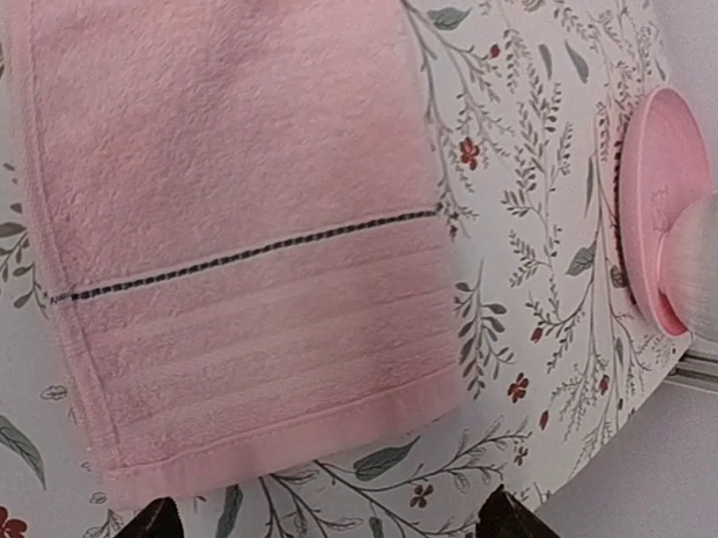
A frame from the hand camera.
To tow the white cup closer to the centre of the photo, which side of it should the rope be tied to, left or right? left
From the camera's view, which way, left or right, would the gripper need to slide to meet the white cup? right
